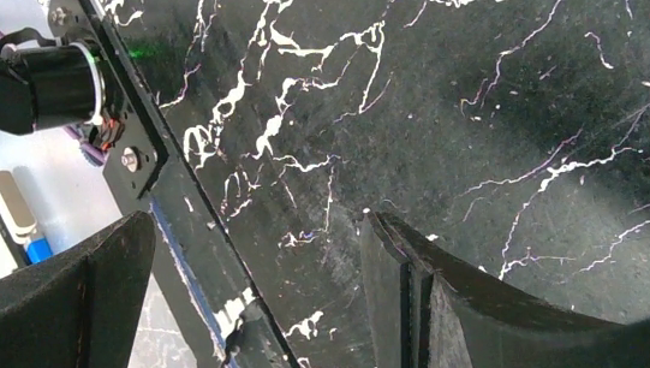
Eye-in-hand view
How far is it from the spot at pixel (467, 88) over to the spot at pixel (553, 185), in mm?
46

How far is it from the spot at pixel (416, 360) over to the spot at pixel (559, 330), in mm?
37

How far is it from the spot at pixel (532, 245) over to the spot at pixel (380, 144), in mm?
74

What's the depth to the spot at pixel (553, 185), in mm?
185

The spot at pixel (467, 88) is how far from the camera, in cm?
19.7

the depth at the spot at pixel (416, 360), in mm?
99

